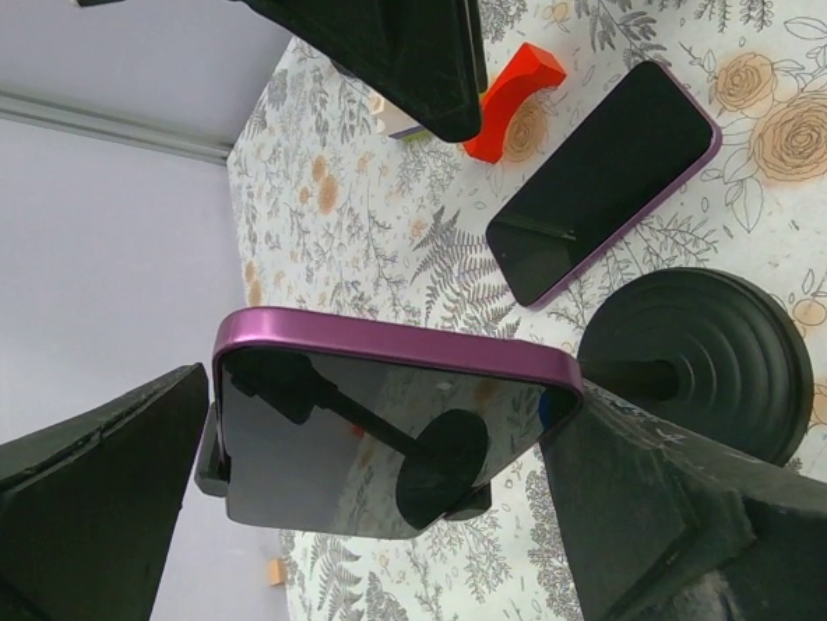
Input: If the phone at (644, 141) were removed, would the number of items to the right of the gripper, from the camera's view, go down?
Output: yes
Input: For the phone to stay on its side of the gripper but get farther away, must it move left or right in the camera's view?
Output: right
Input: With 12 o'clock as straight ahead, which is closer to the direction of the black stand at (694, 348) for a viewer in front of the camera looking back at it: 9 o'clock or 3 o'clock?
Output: 9 o'clock
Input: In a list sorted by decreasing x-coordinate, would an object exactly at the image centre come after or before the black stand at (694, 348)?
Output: after
